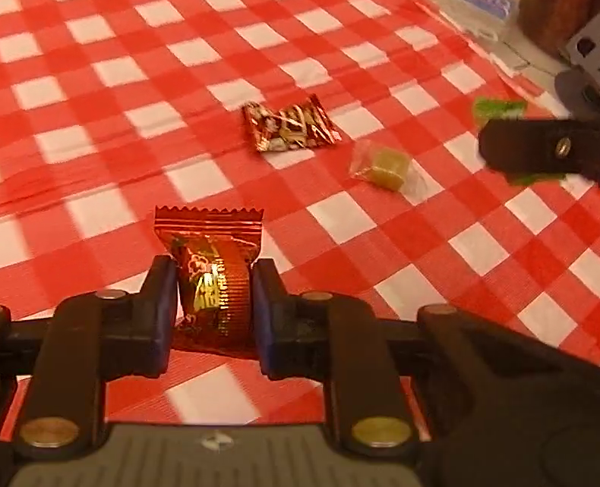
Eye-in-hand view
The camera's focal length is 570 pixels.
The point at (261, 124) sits three hundred seventeen millimetres from the camera.
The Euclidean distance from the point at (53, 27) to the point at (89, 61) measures fifty-one millimetres.
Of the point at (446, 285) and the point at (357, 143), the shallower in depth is the point at (446, 285).
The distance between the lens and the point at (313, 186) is three hundred nine millimetres.
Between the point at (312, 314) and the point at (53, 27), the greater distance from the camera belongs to the point at (53, 27).
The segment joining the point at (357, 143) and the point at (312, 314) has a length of two hundred forty millimetres.
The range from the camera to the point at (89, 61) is three hundred thirty-nine millimetres.
